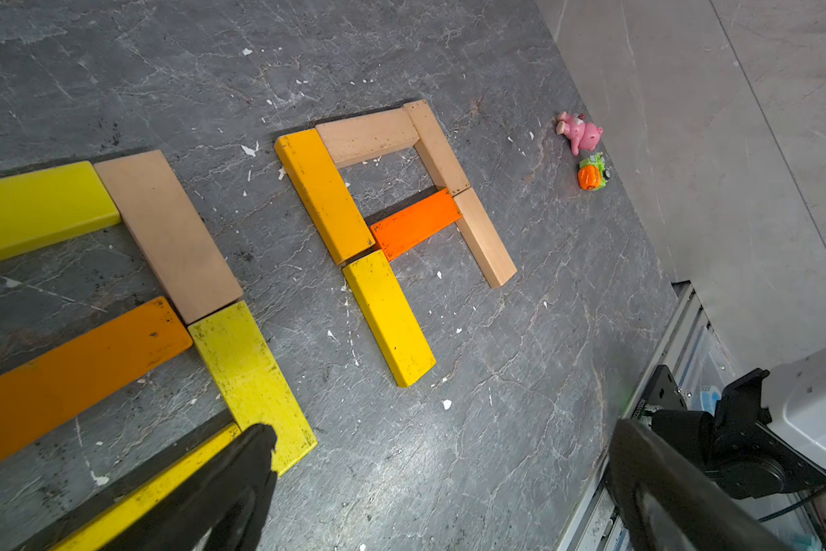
Please estimate the real-world length of the yellow bar seen at (228, 339), taking its longest visible dimension. I need it in centimeters. Just the number.
=> 8.8
What's the camera depth reading for the orange bar seen at (44, 398) in centimeters? Just the number.
=> 14.7
Who's farther from the camera here, the pink toy or the yellow bar seen at (228, 339)?
=> pink toy
